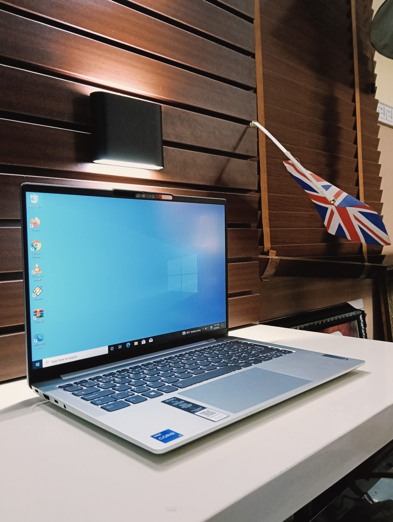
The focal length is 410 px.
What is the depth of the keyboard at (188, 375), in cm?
49.0
